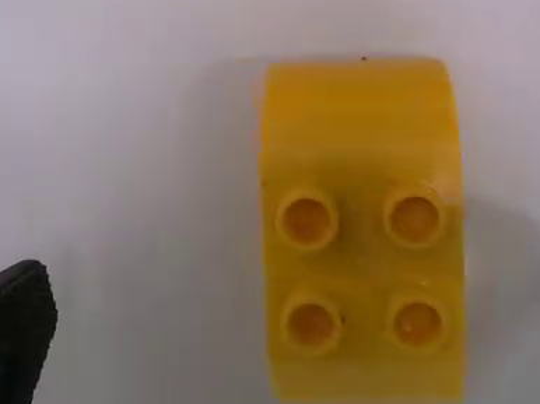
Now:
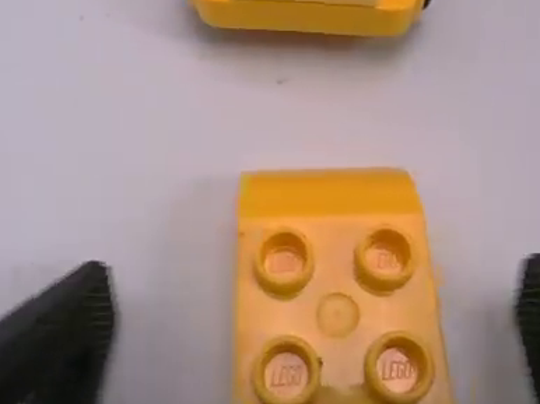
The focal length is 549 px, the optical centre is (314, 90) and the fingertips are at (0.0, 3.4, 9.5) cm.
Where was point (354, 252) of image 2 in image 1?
[379, 204]
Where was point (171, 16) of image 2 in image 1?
out of view
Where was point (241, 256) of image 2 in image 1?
[263, 205]
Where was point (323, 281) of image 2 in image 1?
[348, 229]
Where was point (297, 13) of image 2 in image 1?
out of view
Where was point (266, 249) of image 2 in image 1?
[291, 195]
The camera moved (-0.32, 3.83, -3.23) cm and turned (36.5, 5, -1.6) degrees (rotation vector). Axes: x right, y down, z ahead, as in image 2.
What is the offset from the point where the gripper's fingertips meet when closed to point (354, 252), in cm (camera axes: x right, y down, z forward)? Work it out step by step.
In image 1: (379, 204)
Lens distortion: small
Without the rotation = (379, 204) rotated by (-36.5, -5, 1.6) degrees = (337, 704)
Disparity in y = 704 − 252 = 452 px
Pixels from centre = 704 − 90 = 614 px
Depth = (focal length × move down − pixels from centre × move ahead) / disparity = (549 × 3.83 − 614 × (-3.23)) / 452 = (2102.67 − (-1983.22)) / 452 = 4085.89 / 452 = 9.0 cm
Right of the camera = (x − centre x) × depth / focal length = (354 − 314) × 9.0 / 549 = 0.7 cm
Down from the camera = (y − centre y) × depth / focal length = (252 − 90) × 9.0 / 549 = 2.7 cm
Offset = (right, down, depth) − fingertips = (0.7, 2.7, 9.0) − (0.0, 3.4, 9.5) = (0.7, -0.7, -0.5) cm
Between the fingers? yes
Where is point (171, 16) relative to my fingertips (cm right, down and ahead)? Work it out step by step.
In image 1: out of view, so can't triangulate
Depth by eye ≈ 14.5 cm
Right of the camera = (x − centre x) × depth / focal length = (171 − 314) × 14.5 / 549 = -3.8 cm
Down from the camera = (y − centre y) × depth / focal length = (16 − 90) × 14.5 / 549 = -2.0 cm
Offset = (right, down, depth) − fingertips = (-3.8, -2.0, 14.5) − (0.0, 3.4, 9.5) = (-3.8, -5.4, 5.0) cm
Between the fingers? no
